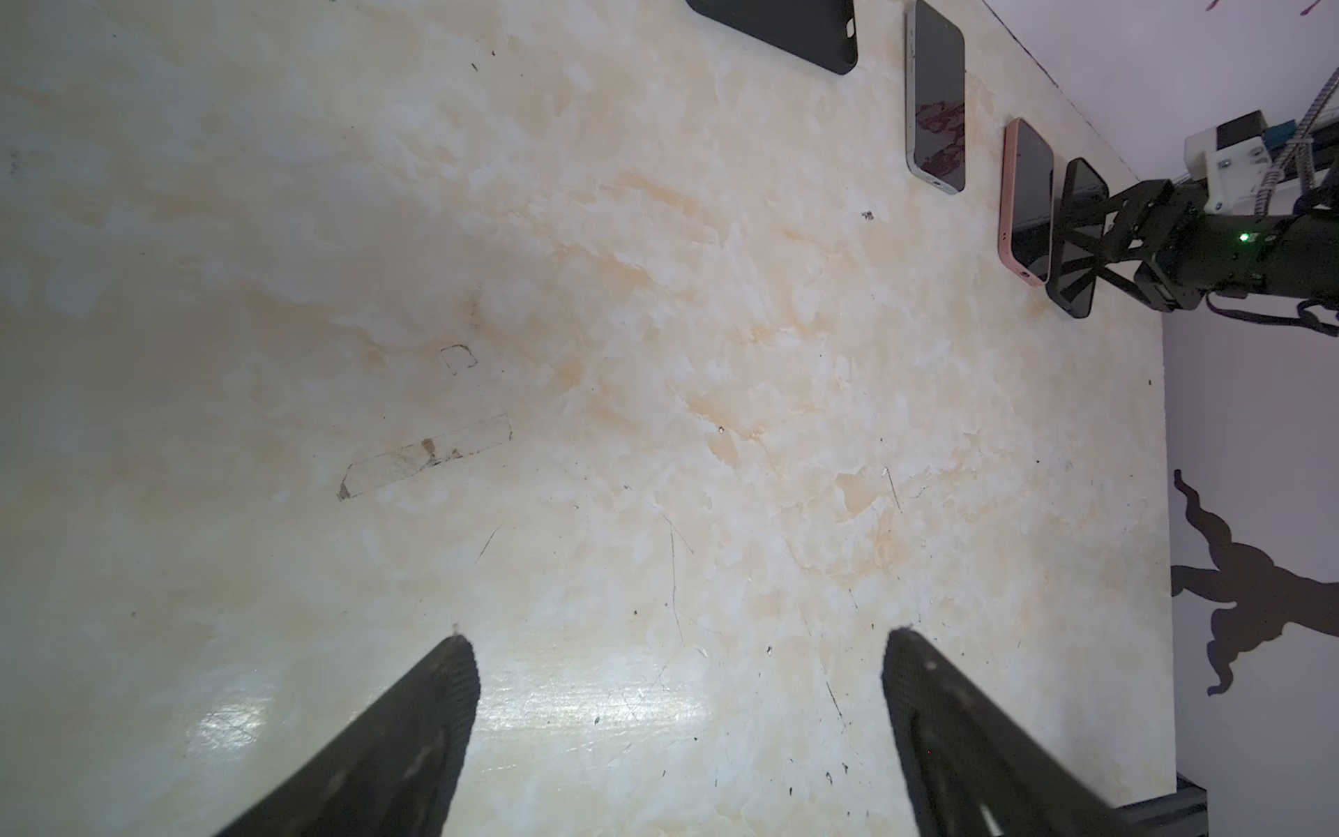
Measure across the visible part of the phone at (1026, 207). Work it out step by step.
True span ≈ 15.2 cm
Opposite edges: (1022, 277), (1031, 128)
Span in pixels = √((1031 − 1022)² + (277 − 128)²) = 149 px
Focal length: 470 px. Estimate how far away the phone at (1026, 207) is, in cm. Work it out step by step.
Depth = focal length × true span ÷ span in pixels = 470 × 15.2 ÷ 149 = 47.9 cm
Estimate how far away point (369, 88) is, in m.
0.202
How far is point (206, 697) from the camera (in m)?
0.161
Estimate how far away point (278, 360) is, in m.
0.179
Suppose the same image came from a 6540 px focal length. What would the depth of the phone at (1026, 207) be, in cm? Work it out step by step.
Depth = focal length × true span ÷ span in pixels = 6540 × 15.2 ÷ 149 = 667.2 cm
